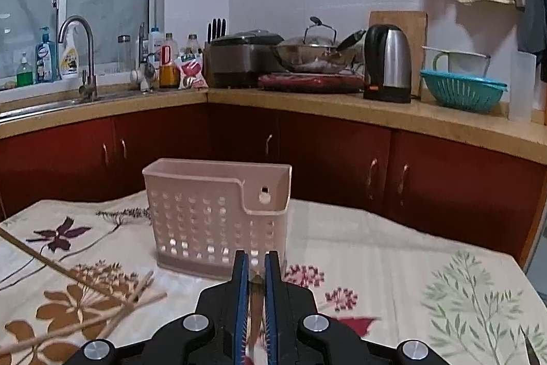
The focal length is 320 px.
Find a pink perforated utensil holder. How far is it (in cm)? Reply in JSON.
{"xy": [209, 209], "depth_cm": 38.7}
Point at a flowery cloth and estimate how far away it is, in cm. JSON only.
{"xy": [395, 281], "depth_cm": 39.9}
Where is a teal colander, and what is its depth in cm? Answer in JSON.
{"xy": [466, 93], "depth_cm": 75.2}
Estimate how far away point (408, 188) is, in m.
0.69
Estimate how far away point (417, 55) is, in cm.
102.6
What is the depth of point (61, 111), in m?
0.79
